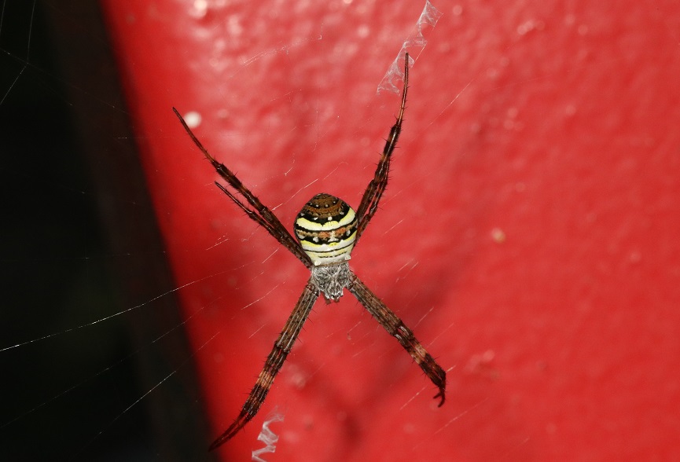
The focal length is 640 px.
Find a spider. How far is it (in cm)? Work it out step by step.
Pixel: (323, 261)
Endpoints: (232, 437), (408, 56)
Span in pixels = √((408 - 232)² + (437 - 56)²) = 420 px
Real span ≈ 5.8 cm
Distance from the camera = focal length × real span / span in pixels = 640 × 5.8 / 420 = 8.8 cm
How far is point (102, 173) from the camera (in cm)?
10.0
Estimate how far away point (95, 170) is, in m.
0.10
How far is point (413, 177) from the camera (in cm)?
11.0
